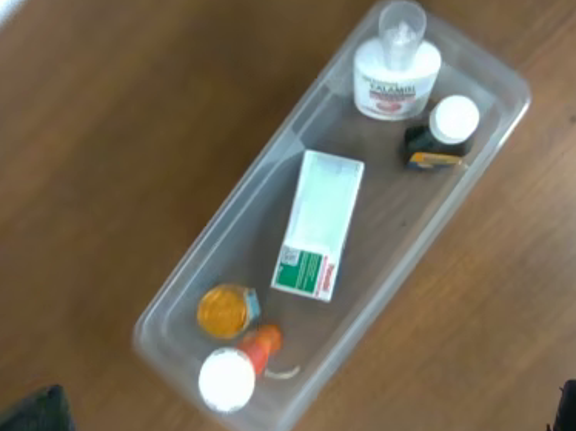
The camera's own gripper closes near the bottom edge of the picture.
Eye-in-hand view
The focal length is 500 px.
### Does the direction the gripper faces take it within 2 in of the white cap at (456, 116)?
no

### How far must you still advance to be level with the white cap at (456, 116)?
around 10.3 in

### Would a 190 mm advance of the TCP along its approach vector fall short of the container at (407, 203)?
yes

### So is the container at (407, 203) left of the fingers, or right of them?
right

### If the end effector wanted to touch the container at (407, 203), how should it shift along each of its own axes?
3.1 in right; 4.0 in down; 13.5 in forward

